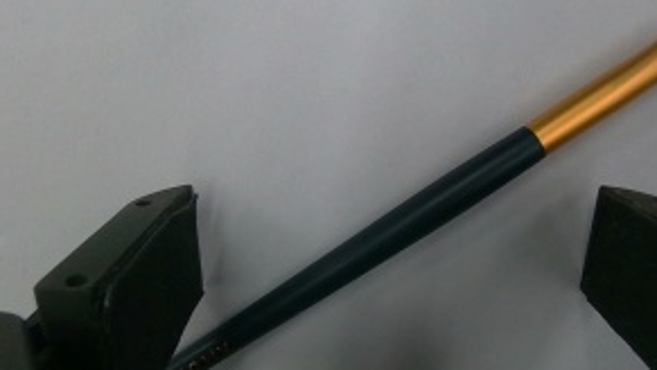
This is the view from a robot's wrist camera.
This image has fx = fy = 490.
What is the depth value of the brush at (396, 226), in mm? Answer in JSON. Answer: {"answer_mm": 96}
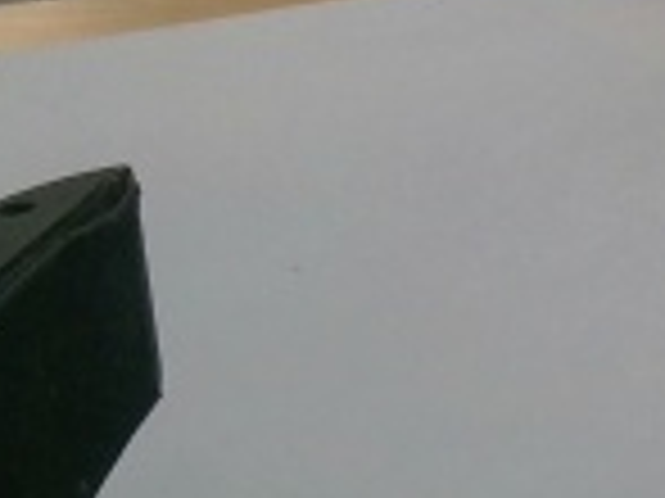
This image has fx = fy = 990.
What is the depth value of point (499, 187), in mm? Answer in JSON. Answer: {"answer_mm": 314}
